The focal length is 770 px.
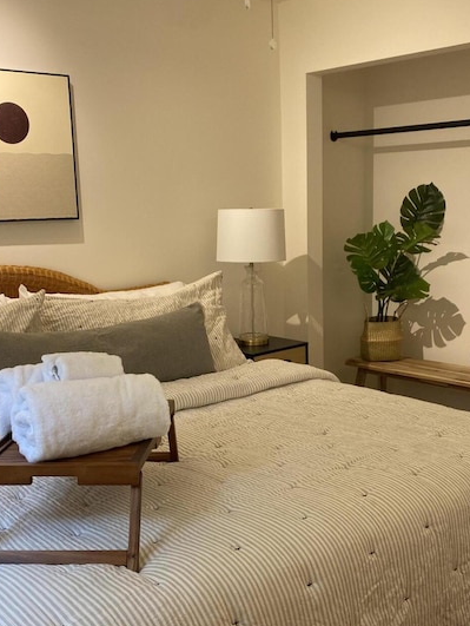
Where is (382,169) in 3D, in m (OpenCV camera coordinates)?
(0.88, -0.85, 4.66)

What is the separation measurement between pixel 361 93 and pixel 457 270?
47.9 inches

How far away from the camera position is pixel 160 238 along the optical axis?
12.7 feet

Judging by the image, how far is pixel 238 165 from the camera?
416 centimetres

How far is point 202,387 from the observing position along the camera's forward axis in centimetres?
282

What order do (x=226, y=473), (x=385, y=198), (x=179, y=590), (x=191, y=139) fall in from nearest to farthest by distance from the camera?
(x=179, y=590), (x=226, y=473), (x=191, y=139), (x=385, y=198)

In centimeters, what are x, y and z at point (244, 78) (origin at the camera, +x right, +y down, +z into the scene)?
(5, -123, 414)

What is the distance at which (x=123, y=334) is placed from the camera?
283 centimetres

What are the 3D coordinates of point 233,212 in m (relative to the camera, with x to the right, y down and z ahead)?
(-0.01, -0.48, 3.74)

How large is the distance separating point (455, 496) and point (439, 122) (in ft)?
9.37

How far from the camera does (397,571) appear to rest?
5.91 ft

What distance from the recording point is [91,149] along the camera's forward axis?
3.58 meters

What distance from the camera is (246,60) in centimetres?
414

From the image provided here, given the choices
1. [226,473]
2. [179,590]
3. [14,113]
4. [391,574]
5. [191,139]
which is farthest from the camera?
[191,139]

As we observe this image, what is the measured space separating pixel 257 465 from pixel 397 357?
2.35m

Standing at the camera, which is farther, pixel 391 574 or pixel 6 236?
pixel 6 236

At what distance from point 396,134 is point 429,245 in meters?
0.68

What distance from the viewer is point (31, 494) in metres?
2.00

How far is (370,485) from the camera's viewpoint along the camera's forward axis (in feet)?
6.52

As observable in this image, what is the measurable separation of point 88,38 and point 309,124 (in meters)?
1.27

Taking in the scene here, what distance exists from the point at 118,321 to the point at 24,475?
1.42m

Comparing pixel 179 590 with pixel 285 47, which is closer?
pixel 179 590
